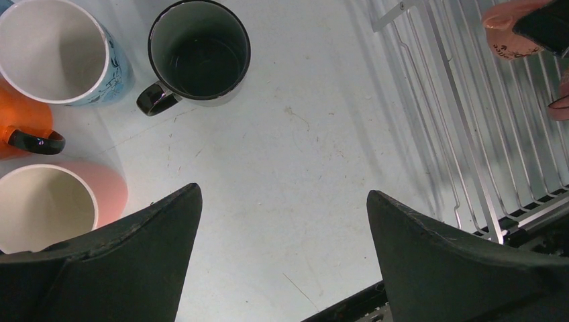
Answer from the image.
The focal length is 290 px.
<question>Would shifting the gripper slightly leftward, as seen by the camera, bring it nearer to the pink-handled mug at pixel x=62, y=199?</question>
<answer>yes</answer>
<question>If the photo were rotated a quarter turn clockwise, would the pink-handled mug at pixel x=62, y=199 end up nearer the top or bottom?</question>
<answer>top</answer>
<question>If a person looks straight into the lens, is the dark cup at pixel x=198, y=39 on their left side relative to the orange mug at pixel x=28, y=137?</question>
<answer>yes</answer>
<question>Moving a pointer leftward across the image, is the orange mug at pixel x=28, y=137 reached after the dark cup at pixel x=198, y=39?</question>
<answer>yes</answer>
